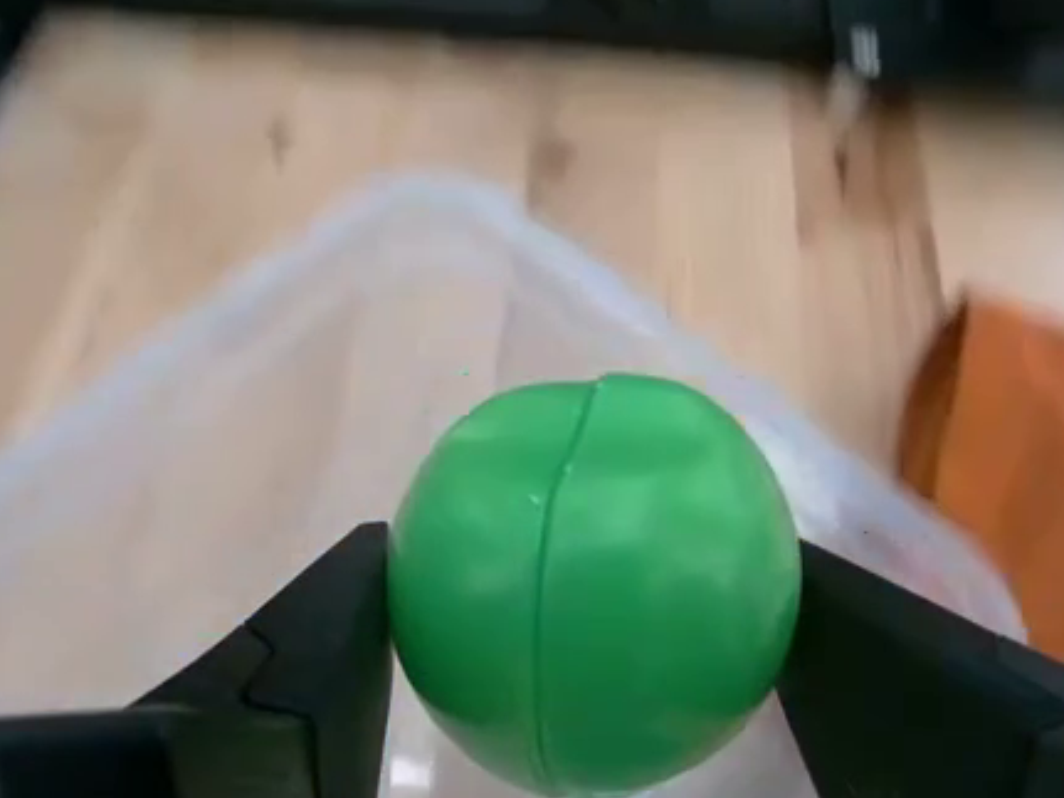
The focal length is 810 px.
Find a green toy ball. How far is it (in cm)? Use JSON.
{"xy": [593, 557], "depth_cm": 7.7}
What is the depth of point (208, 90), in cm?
29.7
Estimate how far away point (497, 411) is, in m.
0.091
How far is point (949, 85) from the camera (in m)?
0.273
